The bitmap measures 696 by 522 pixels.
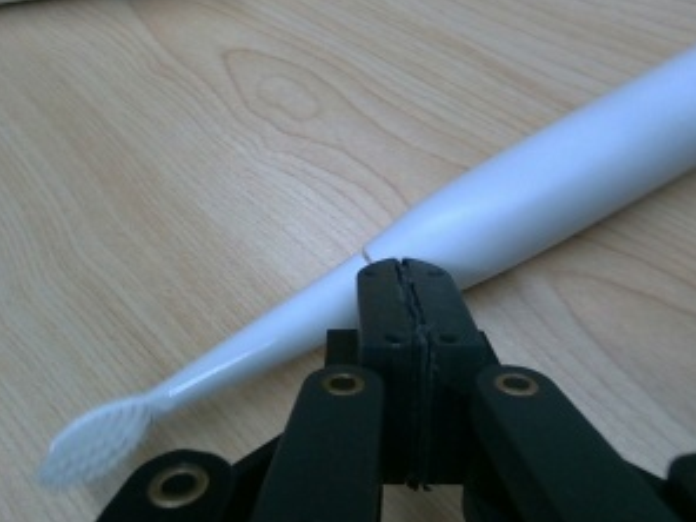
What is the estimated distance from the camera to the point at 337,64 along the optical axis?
6.33 inches

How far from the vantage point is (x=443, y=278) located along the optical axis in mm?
92

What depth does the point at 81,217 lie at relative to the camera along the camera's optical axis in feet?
0.505

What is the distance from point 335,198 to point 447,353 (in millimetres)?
76

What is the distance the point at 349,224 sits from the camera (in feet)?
0.446

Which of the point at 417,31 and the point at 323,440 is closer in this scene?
the point at 323,440

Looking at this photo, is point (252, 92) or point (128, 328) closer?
point (128, 328)

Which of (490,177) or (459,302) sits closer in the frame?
(459,302)

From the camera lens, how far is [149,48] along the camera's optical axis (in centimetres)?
18.0

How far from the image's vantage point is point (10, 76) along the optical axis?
187 millimetres

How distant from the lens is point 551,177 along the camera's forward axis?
4.48 inches

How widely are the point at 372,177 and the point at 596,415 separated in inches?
3.14

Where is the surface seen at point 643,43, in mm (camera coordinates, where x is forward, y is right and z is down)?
(143, 84, -62)

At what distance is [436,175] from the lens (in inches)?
5.42

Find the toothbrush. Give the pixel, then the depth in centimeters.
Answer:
[610,146], 11.4 centimeters

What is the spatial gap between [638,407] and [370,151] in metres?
0.091

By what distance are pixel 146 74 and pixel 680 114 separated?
0.521 ft

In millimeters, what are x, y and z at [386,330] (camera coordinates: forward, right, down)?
(78, 6, 11)
